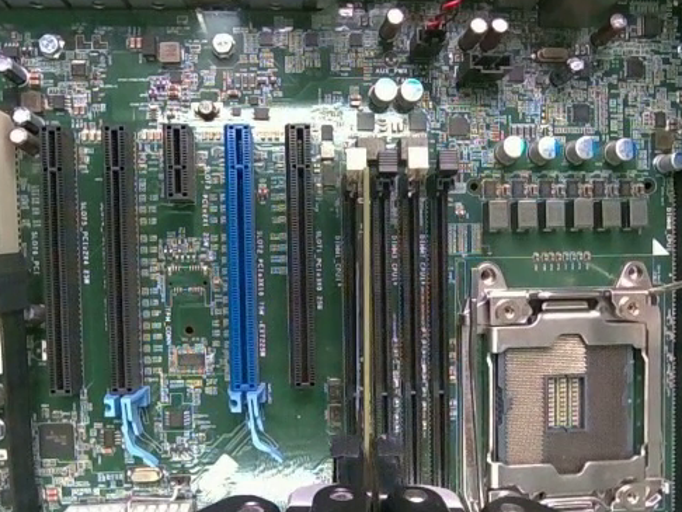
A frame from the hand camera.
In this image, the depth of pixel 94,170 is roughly 0.190 meters.
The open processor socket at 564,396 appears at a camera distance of 0.200 meters.
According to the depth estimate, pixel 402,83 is 0.200 meters from the camera.
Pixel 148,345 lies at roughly 0.190 meters from the camera.
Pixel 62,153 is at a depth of 0.183 meters.
